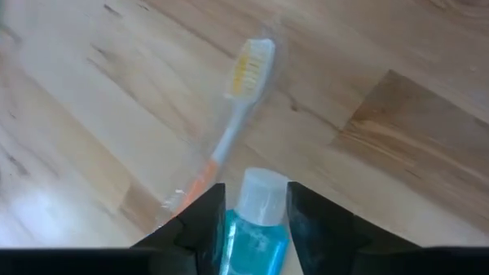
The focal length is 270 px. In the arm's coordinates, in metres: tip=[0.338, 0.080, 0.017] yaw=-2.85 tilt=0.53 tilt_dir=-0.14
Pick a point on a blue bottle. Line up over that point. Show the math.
Blue bottle: pixel (254, 242)
Going straight down, the gripper lands at: (274, 182)
Error right in the picture: about -0.008 m
Error up in the picture: about -0.029 m
Picture right, in the arm's axes = (cos(yaw), sin(yaw)) = (cos(-2.85), sin(-2.85)) = (-0.958, -0.287)
Picture up, in the arm's axes = (-sin(yaw), cos(yaw)) = (0.287, -0.958)
Move = error right * picture right + error up * picture up = -0.008 * (-0.958, -0.287) + (-0.029) * (0.287, -0.958) = (-0.001, 0.030) m
New position = tip + move = (0.338, 0.080) + (-0.001, 0.030) = (0.337, 0.110) m
Length of the move = sqrt((-0.001)^2 + 0.030^2) = 0.030 m
Lined up already (within 0.02 m)? 0.030 >= 0.02, so no
